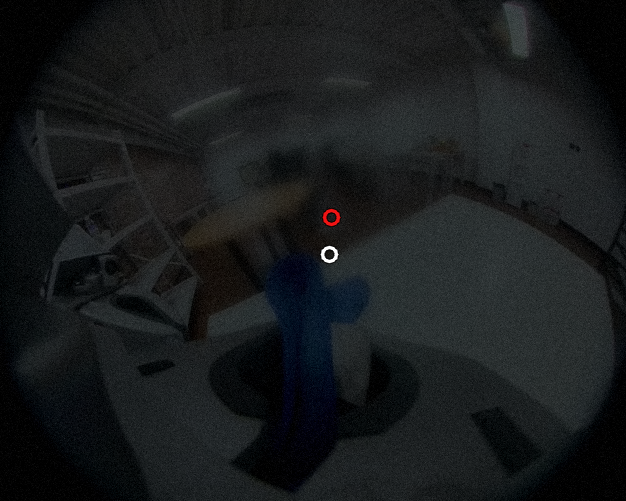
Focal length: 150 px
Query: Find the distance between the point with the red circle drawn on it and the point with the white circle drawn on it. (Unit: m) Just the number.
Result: 0.88
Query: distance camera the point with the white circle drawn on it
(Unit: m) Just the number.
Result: 1.54
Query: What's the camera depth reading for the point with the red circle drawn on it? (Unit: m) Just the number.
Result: 2.22
